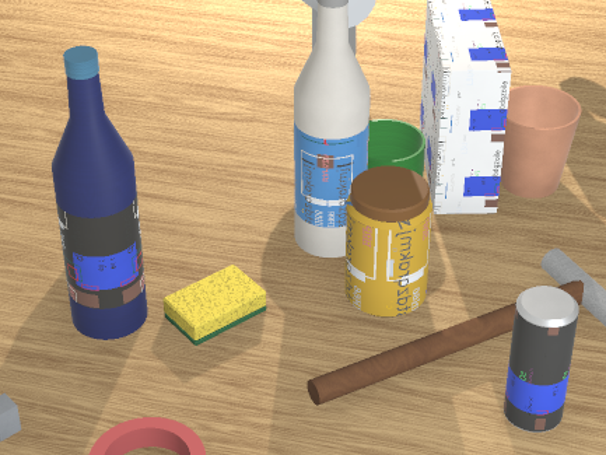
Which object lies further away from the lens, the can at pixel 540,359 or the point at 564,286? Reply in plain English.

The point at 564,286 is more distant.

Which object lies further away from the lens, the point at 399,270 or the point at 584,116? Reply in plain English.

The point at 584,116 is more distant.

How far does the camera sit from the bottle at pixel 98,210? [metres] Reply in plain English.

1.22 meters or so.

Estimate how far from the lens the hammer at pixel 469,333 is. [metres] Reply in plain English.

Depth: 1.29 meters.

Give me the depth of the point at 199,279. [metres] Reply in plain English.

I'd say 1.39 meters.

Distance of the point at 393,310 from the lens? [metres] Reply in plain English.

Looks like 1.33 meters.

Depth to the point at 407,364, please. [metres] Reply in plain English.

1.26 meters from the camera.

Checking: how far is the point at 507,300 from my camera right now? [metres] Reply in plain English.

Around 1.36 meters.

